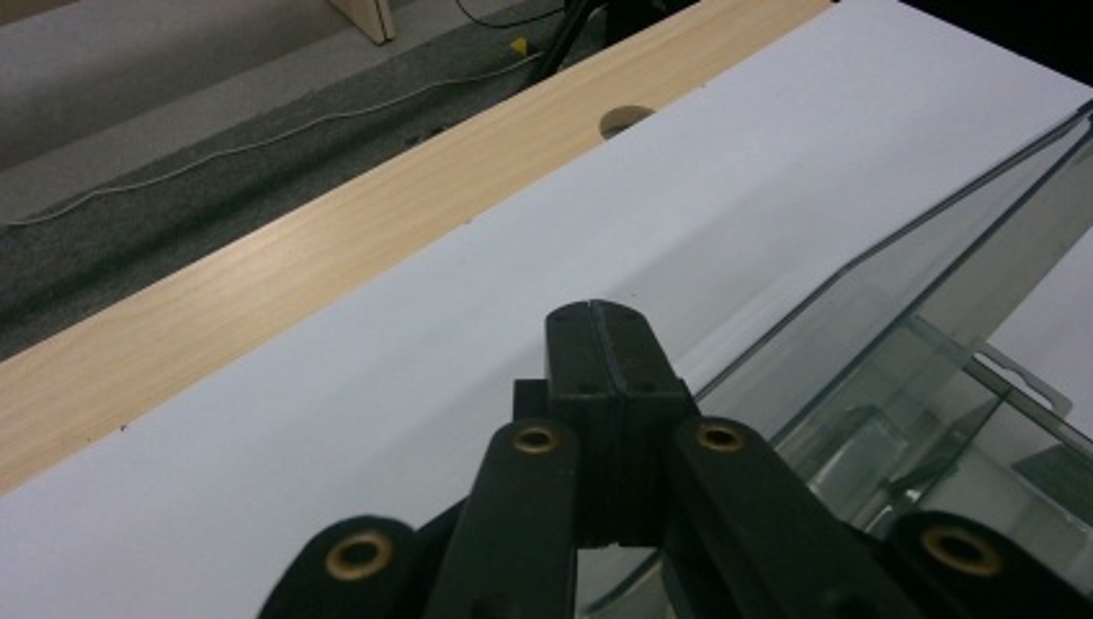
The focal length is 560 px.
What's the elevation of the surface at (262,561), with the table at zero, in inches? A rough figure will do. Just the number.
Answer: 0
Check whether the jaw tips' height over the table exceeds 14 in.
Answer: No
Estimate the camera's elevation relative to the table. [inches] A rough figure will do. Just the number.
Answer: 10
